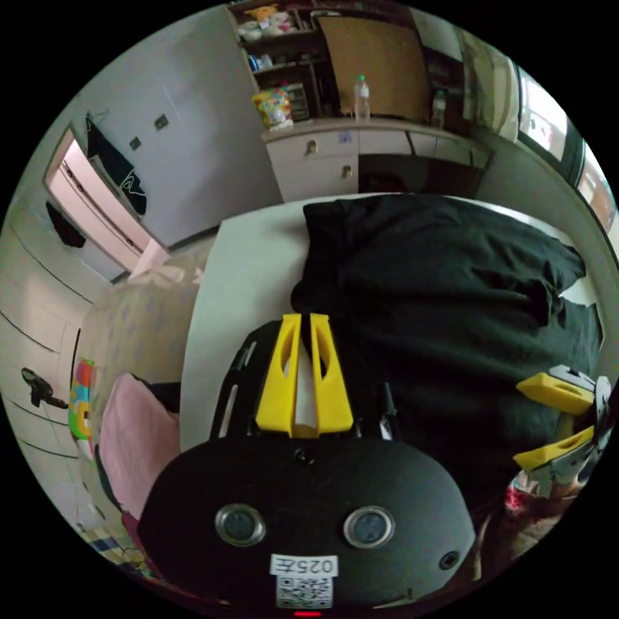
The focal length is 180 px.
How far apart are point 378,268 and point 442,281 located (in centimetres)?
6.9

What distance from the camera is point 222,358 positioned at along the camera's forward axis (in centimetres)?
18.9

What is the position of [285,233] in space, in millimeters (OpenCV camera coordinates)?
(-41, -121, 252)

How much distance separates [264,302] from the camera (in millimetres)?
210

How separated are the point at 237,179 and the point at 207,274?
4.573ft

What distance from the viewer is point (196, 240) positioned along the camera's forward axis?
1.610 metres

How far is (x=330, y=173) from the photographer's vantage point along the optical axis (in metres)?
0.759

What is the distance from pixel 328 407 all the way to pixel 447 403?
13.2cm

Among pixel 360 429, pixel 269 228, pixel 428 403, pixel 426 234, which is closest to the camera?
pixel 360 429

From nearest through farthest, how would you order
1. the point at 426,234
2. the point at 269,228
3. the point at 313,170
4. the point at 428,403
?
the point at 428,403, the point at 426,234, the point at 269,228, the point at 313,170

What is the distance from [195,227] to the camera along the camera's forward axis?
4.798 ft

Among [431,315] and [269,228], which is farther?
[269,228]

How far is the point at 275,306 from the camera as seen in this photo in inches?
8.05

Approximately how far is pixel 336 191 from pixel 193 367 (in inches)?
41.11

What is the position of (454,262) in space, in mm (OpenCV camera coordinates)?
(158, -58, 160)

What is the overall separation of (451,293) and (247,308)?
0.747ft

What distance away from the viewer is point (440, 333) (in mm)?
142

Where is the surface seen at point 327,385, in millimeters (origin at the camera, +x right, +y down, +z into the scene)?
(6, 30, 74)

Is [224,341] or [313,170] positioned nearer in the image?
[224,341]

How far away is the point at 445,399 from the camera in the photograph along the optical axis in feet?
0.397

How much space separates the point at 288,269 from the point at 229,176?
58.11 inches

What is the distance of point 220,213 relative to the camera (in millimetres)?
1381
